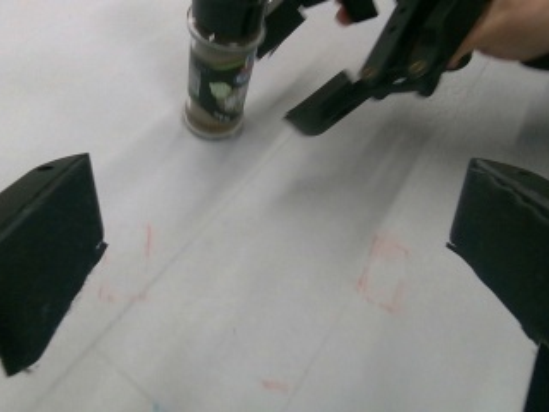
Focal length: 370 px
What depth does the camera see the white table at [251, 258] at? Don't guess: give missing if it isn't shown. about 8.5 inches
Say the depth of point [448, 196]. about 10.9 inches
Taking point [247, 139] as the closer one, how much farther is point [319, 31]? about 3.2 inches
